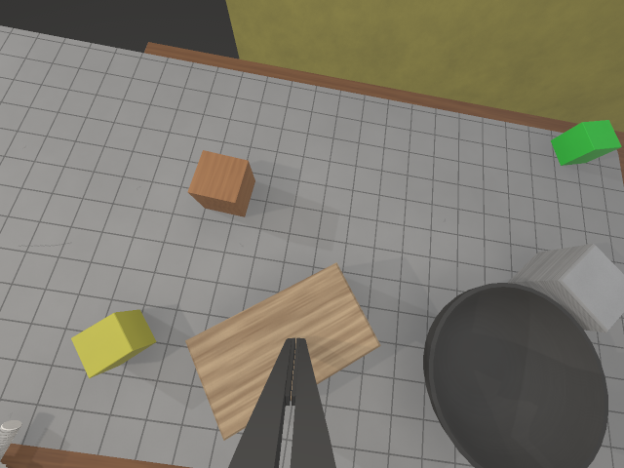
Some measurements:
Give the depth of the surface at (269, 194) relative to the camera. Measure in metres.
0.224 metres
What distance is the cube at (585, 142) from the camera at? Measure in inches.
9.1 inches
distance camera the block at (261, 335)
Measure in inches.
5.7 inches
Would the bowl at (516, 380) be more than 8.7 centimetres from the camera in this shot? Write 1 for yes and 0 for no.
1
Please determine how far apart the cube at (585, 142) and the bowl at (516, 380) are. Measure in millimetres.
230 millimetres
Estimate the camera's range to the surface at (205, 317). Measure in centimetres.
19.6 centimetres
